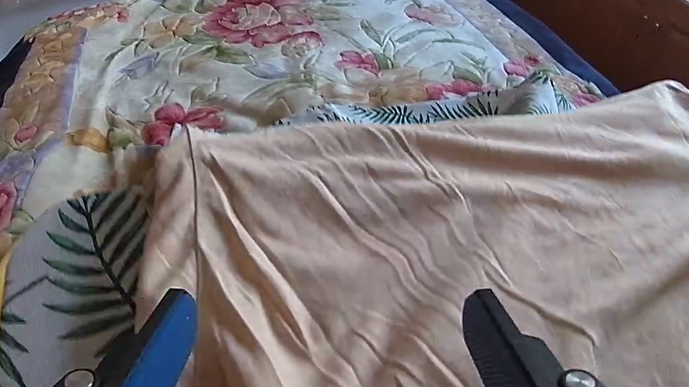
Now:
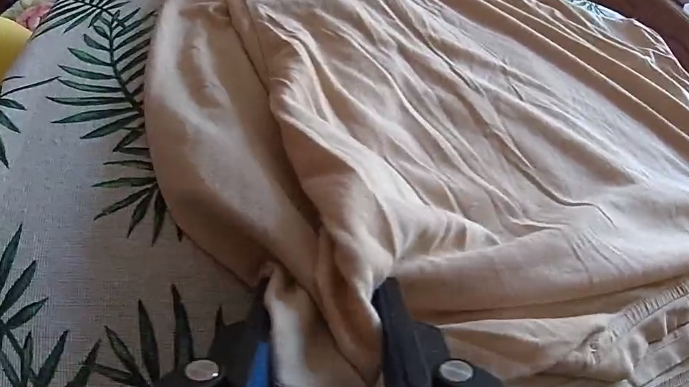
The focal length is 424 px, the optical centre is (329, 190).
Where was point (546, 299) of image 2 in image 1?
out of view
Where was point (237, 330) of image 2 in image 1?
on the gripper
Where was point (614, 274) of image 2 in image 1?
out of view
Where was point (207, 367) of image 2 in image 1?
on the gripper
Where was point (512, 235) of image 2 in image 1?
out of view
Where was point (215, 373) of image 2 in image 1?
on the gripper
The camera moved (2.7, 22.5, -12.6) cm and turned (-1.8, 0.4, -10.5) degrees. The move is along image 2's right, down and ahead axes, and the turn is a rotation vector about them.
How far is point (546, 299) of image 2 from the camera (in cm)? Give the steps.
Match in image 1: out of view, so can't triangulate
Estimated depth ≈ 13.3 cm
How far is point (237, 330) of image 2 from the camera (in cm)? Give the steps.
Match in image 1: it moves with the camera, so can't triangulate
Estimated depth ≈ 9.5 cm
